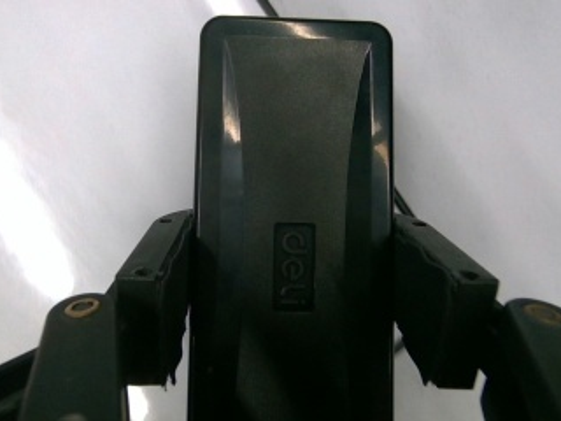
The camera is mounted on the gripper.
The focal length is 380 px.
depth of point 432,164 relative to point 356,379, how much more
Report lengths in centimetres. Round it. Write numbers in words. six centimetres
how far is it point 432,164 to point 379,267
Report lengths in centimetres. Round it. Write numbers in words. seven centimetres
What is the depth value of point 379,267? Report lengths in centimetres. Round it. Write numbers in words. eight centimetres
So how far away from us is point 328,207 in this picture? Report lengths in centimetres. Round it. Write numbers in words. eight centimetres
